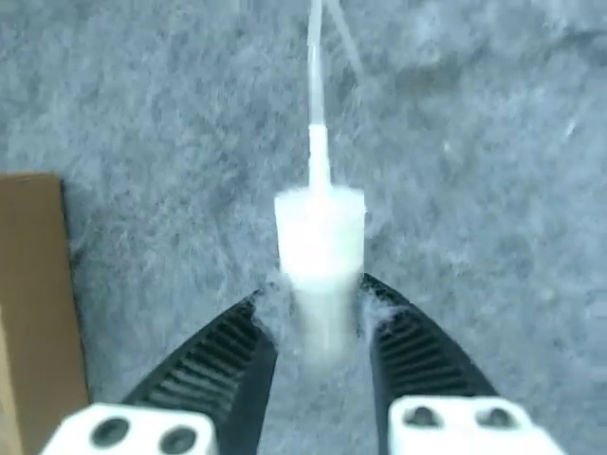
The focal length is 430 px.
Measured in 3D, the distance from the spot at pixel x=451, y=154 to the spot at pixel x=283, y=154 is 6.2 centimeters.
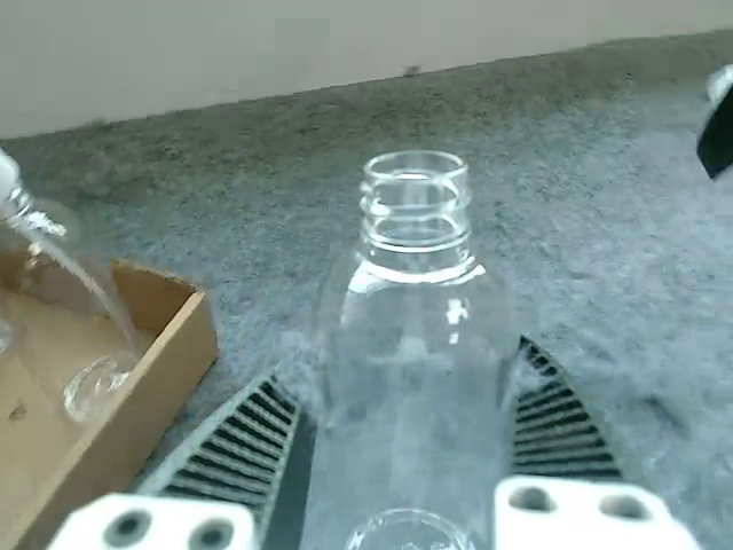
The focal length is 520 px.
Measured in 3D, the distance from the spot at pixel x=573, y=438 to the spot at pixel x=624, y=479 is 1.2 centimeters.
